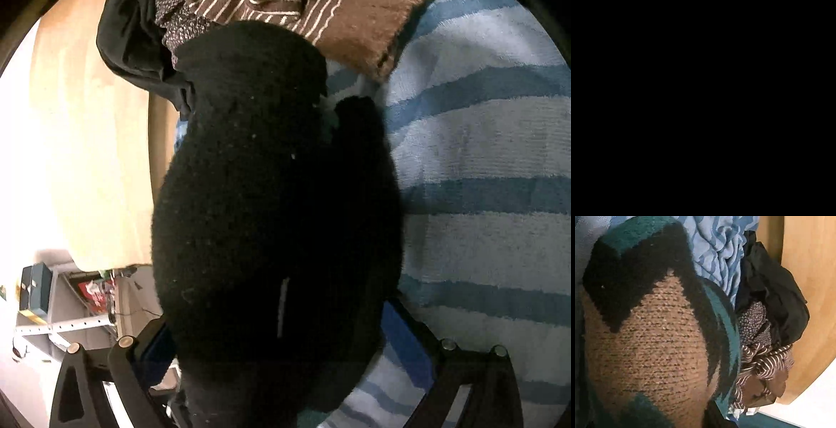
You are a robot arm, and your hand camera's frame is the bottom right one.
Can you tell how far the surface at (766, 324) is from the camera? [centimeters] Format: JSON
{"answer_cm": 45.7}
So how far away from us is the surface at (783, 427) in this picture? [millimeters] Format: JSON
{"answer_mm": 1040}
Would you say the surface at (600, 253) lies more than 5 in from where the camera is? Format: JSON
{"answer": false}
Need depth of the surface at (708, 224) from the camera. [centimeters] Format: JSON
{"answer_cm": 21.8}
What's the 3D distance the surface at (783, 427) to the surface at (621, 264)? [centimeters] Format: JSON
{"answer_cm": 135.6}
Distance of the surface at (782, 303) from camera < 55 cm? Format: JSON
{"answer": true}
